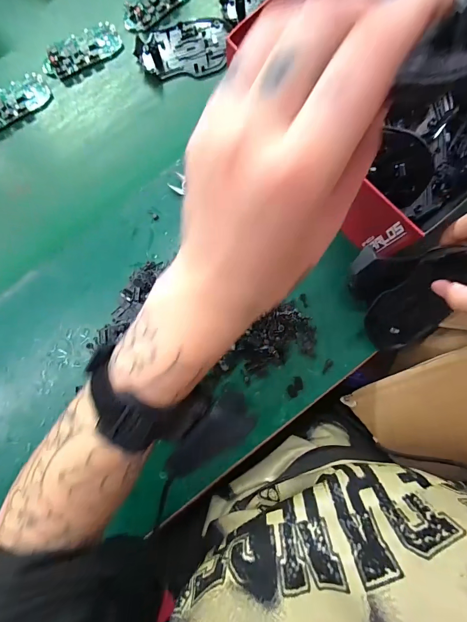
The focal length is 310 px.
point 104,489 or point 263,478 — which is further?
point 263,478

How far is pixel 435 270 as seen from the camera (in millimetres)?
273

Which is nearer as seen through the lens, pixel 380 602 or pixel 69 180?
pixel 380 602

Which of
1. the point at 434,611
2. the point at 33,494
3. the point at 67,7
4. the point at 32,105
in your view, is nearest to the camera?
the point at 434,611

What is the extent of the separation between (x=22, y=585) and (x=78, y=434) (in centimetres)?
8.8

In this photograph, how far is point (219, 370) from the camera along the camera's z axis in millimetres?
320

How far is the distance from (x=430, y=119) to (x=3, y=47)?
55.1 centimetres

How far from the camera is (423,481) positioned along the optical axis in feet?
0.718

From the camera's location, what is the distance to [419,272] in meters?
0.273

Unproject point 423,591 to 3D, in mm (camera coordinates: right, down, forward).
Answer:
(101, 150, 165)

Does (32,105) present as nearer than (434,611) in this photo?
No

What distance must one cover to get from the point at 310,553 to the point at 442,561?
7.3cm

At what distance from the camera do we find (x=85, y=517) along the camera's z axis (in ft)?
0.612

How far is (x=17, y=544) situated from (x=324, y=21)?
0.937 ft

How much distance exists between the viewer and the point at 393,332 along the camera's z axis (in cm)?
30.5

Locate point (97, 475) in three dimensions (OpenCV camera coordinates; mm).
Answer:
(-79, 96, 179)

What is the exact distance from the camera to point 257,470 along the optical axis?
1.167ft

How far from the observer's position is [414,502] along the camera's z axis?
206mm

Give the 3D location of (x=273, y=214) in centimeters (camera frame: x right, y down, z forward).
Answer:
(1.4, -3.4, 10.9)

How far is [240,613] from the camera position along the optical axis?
168mm

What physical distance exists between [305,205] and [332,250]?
0.239 metres

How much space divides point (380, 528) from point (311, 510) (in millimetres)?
43

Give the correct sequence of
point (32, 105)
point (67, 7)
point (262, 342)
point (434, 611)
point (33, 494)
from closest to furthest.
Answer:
point (434, 611), point (33, 494), point (262, 342), point (32, 105), point (67, 7)
